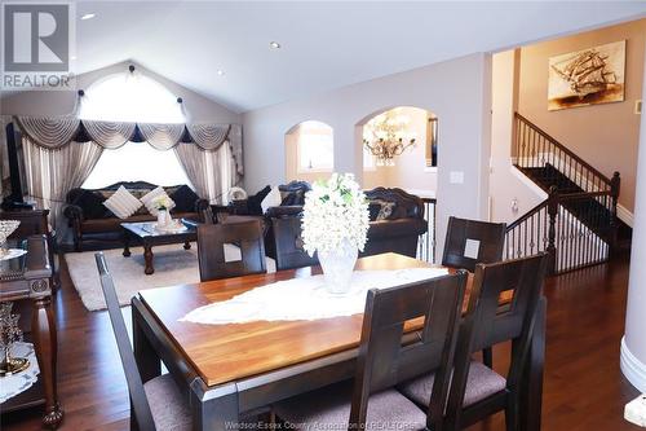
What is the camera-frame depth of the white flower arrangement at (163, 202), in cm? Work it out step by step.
Opposite edges: (154, 202), (174, 202)
True span across the line of sight ≈ 28.1 cm
Span in the image = 174 − 154 = 20 px
Focal length ≈ 440 px
Depth = focal length × true span ÷ span in the image = 440 × 28.1 ÷ 20 = 618.2 cm
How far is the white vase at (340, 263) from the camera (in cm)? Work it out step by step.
Opposite edges: (344, 240), (344, 293)
True span across the line of sight ≈ 23.9 cm
Span in the image = 293 − 240 = 53 px
Depth = focal length × true span ÷ span in the image = 440 × 23.9 ÷ 53 = 198.4 cm
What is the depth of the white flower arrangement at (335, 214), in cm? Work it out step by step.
Opposite edges: (335, 173), (335, 249)
True span across the line of sight ≈ 33.2 cm
Span in the image = 249 − 173 = 76 px
Depth = focal length × true span ÷ span in the image = 440 × 33.2 ÷ 76 = 192.2 cm
